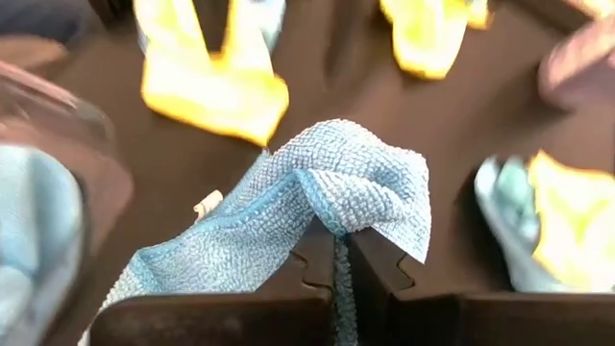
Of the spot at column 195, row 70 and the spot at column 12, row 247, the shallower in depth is the spot at column 12, row 247.
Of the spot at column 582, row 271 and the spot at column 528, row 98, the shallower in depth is the spot at column 582, row 271.
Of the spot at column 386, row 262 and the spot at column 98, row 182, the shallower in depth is the spot at column 386, row 262.
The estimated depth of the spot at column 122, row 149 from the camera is 12.5 inches.
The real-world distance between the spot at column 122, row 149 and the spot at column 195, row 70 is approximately 4.4 inches.
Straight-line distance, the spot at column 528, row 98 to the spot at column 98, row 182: 23.8 inches.
